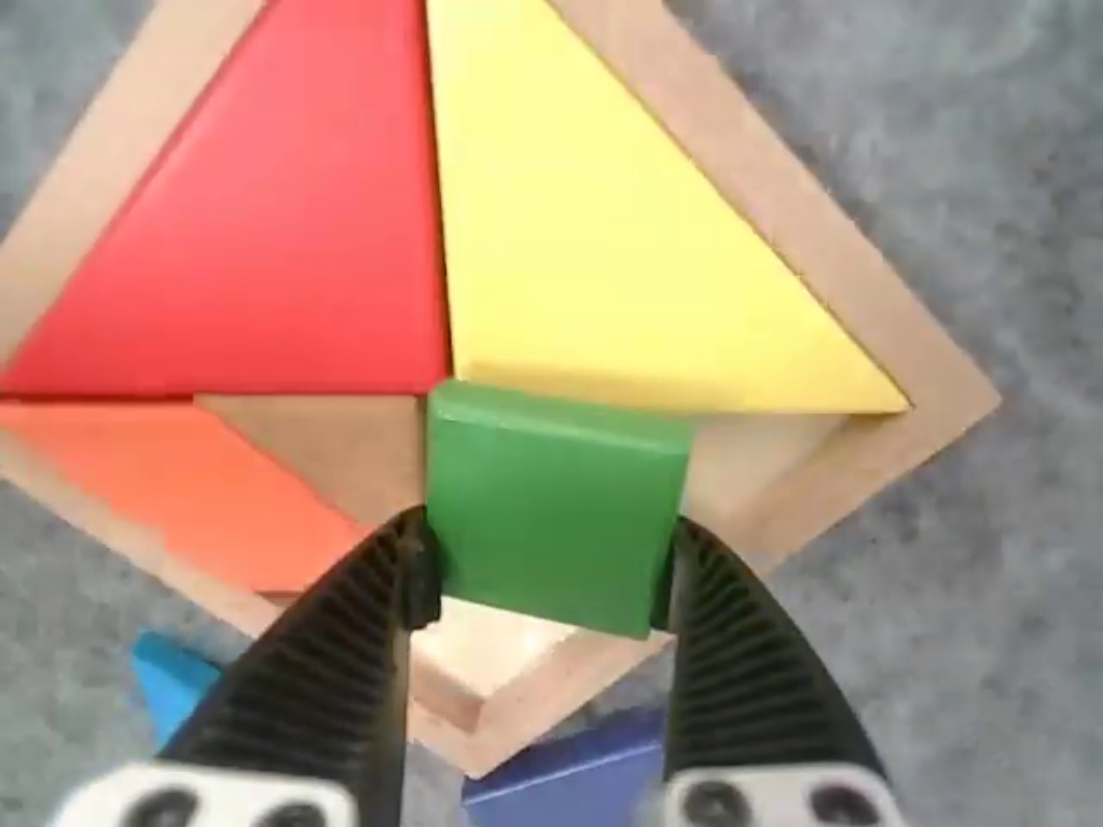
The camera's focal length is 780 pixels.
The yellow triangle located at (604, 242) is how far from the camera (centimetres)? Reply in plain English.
The range from the camera to the yellow triangle located at (604, 242) is 11.2 centimetres.

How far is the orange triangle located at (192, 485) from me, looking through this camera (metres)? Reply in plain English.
Measured from the camera, the orange triangle located at (192, 485) is 0.130 metres away.

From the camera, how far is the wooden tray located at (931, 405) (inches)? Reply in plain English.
From the lens, the wooden tray located at (931, 405) is about 4.8 inches away.

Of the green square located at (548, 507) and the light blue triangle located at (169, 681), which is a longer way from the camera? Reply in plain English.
Looking at the green square located at (548, 507) and the light blue triangle located at (169, 681), the one further back is the light blue triangle.

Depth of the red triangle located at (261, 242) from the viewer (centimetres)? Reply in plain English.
The red triangle located at (261, 242) sits 11.1 centimetres from the camera.

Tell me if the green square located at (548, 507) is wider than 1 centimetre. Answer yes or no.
yes

